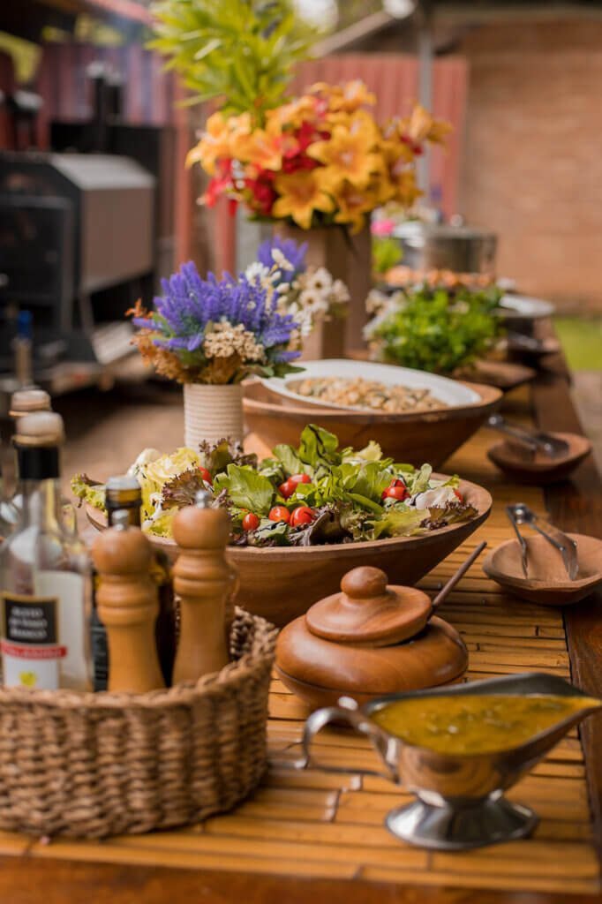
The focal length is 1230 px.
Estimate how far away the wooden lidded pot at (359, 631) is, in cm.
128.2
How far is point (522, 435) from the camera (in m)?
2.63
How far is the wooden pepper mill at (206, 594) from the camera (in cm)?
109.3
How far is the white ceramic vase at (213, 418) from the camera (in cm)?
203.9
